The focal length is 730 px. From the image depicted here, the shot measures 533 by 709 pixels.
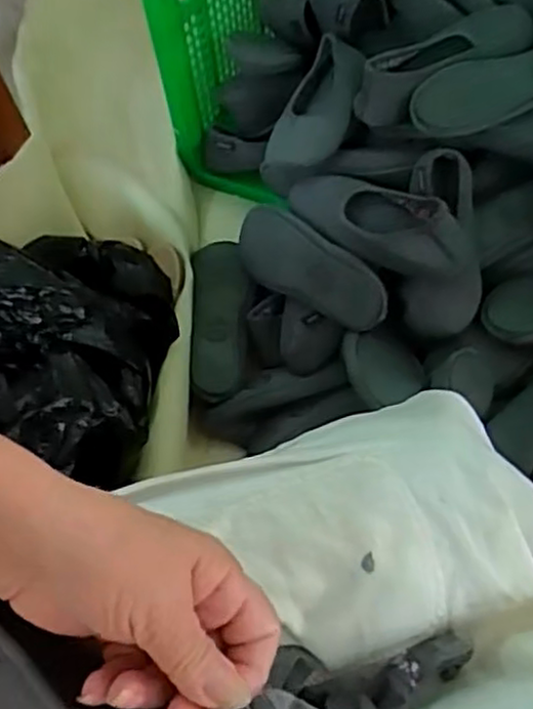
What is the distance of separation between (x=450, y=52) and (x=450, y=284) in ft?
1.028

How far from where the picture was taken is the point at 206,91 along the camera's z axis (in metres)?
1.025

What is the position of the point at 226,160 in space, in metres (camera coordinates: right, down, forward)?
(-0.058, -0.279, 1.060)

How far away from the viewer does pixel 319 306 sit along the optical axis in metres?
0.867

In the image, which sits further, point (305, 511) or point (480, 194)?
point (480, 194)

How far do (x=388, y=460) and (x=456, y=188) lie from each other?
0.535 metres

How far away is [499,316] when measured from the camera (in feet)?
2.804

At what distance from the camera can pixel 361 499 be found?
0.393 metres

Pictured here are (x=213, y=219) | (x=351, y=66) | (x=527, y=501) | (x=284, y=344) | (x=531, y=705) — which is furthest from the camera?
(x=213, y=219)

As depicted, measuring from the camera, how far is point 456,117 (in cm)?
89.8

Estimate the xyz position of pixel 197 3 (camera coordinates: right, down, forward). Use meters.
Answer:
(-0.087, -0.446, 0.943)

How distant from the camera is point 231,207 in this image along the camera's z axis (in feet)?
3.662

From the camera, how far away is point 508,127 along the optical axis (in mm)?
894

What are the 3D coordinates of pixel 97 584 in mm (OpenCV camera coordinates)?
(-63, 87, 272)

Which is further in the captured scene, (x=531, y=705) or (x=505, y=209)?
(x=505, y=209)

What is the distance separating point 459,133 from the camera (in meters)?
0.892

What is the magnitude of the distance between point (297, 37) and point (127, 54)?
17.60 inches

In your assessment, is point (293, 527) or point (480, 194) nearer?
point (293, 527)

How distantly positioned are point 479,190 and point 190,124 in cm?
41.3

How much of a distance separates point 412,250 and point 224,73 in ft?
1.353

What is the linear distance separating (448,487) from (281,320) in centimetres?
50.8

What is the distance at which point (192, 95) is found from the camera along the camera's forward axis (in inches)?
39.95

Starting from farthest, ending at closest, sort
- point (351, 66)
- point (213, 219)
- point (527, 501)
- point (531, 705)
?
point (213, 219), point (351, 66), point (527, 501), point (531, 705)
